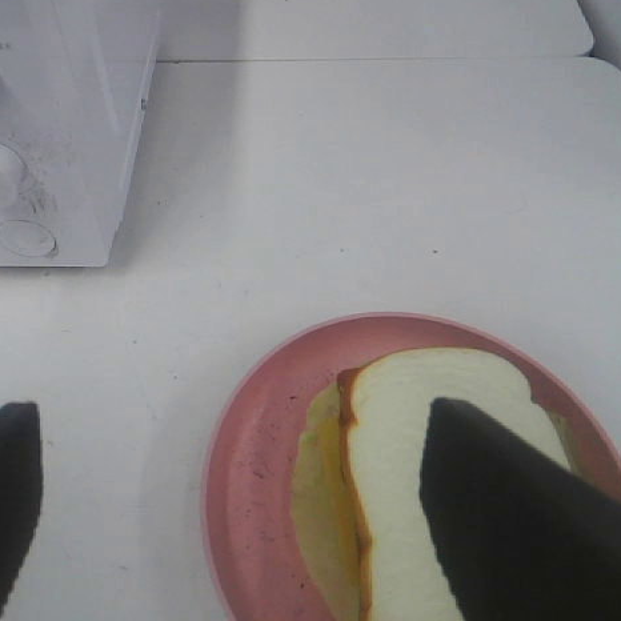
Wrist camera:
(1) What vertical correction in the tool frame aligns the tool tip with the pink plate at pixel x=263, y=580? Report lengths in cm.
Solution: 18.1 down
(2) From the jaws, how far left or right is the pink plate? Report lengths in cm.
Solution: 1.8 to the right
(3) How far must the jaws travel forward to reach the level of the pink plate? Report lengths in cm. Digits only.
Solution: 14.9
